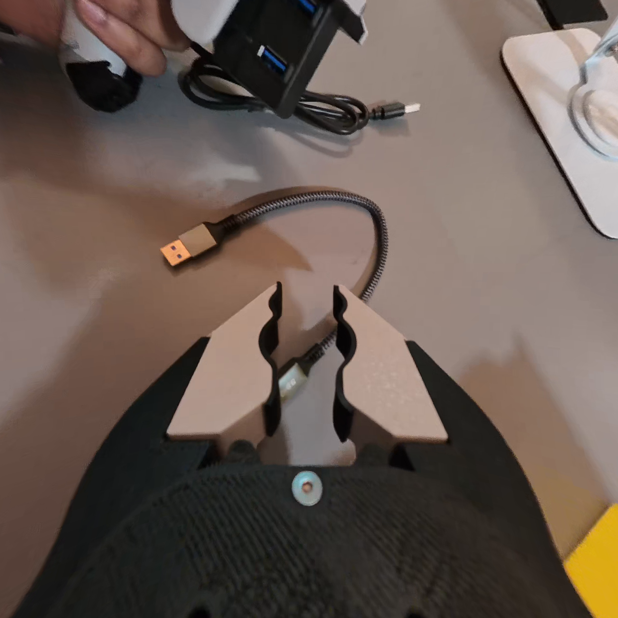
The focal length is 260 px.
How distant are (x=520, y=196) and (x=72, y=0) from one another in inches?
12.68

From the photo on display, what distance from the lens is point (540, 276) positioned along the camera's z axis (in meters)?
0.218

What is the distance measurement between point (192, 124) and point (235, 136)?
2.8 cm

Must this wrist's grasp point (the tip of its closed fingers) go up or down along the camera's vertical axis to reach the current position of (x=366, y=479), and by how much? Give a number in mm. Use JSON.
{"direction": "down", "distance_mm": 48}

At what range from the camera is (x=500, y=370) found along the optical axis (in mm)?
192

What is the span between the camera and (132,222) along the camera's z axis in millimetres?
153

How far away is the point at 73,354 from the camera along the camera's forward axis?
135mm

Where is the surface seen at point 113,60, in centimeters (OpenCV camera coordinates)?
(-10.5, -13.4, 13.9)

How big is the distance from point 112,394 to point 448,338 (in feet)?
0.694

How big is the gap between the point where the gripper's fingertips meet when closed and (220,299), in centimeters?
5.5

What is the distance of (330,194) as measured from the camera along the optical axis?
17.8 cm

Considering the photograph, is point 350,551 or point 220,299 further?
point 220,299

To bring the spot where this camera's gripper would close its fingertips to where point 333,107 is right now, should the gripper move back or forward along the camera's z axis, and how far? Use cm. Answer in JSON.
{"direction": "forward", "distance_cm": 4.8}

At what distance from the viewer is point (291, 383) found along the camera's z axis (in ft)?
0.489

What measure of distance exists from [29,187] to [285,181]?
5.73 inches

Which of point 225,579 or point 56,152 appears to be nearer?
point 225,579

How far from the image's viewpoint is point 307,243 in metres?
0.176

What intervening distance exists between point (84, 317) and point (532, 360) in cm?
30.2

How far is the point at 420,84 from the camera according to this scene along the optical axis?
22.7 cm

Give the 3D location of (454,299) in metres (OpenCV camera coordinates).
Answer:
(0.109, -0.007, 0.195)

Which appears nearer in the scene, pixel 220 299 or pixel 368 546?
pixel 368 546

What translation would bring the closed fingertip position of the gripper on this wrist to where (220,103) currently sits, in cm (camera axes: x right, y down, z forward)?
(-6.0, -12.4, 2.2)

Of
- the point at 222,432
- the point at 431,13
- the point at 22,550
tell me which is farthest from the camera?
the point at 431,13

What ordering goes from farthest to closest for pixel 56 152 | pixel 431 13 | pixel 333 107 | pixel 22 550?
pixel 431 13 → pixel 333 107 → pixel 56 152 → pixel 22 550

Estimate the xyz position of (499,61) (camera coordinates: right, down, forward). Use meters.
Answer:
(0.188, -0.244, 0.256)

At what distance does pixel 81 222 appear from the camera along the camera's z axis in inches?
5.80

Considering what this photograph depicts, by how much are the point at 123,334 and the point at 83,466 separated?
66 mm
